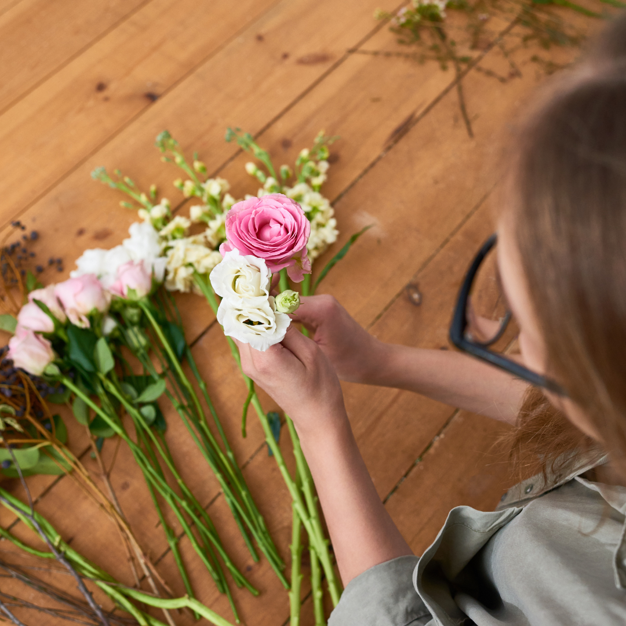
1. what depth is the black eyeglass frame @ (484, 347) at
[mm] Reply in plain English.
The distance from the camera to the black eyeglass frame @ (484, 347) is 451 mm.
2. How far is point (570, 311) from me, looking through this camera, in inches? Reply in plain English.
The distance between the lens and point (570, 311) is 14.7 in.
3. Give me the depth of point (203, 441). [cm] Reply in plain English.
The depth of point (203, 441) is 67.4 cm.
